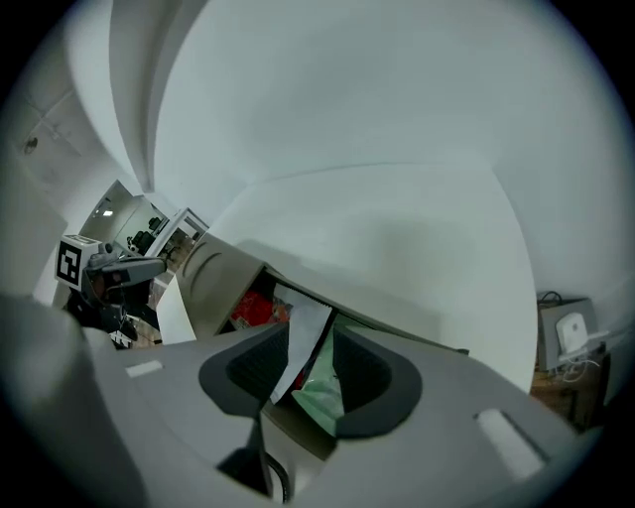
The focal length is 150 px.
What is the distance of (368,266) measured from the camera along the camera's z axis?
17.8cm

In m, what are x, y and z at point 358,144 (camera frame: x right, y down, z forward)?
(0.098, -0.236, 0.284)

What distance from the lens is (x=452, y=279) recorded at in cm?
12.7

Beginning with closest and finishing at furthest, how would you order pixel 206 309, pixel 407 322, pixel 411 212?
pixel 407 322 < pixel 206 309 < pixel 411 212

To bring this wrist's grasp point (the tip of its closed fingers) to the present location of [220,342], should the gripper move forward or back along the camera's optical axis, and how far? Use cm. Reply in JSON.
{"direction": "back", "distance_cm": 4.7}

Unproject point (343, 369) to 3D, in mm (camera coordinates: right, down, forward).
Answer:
(21, 86, 90)

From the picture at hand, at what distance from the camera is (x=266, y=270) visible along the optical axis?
0.161 metres

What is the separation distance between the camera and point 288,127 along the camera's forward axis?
31.3 centimetres

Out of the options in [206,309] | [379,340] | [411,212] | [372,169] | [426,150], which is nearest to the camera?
[379,340]

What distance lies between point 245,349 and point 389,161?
386 mm

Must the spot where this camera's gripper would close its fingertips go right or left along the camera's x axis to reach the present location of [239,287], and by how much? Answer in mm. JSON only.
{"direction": "left", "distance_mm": 73}

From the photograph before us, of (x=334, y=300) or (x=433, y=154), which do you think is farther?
(x=433, y=154)

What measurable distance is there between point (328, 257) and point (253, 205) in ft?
1.113

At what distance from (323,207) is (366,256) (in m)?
0.139

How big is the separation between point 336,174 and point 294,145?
0.479 feet

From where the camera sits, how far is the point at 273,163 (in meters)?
0.436

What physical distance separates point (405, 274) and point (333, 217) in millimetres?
148

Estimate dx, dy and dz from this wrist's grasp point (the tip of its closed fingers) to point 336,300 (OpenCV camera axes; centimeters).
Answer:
(3.3, 0.5, 6.3)

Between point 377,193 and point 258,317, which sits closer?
point 258,317

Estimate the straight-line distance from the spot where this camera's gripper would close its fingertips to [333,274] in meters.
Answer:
0.093

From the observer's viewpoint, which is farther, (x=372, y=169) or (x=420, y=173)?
(x=372, y=169)

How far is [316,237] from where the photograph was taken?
242 mm

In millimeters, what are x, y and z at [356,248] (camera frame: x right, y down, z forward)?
(58, -3, 200)

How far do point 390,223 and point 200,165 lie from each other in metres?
0.930

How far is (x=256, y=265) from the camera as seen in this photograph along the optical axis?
15.6 cm

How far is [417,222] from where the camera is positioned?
0.602ft

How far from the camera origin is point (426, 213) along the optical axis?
0.185 metres
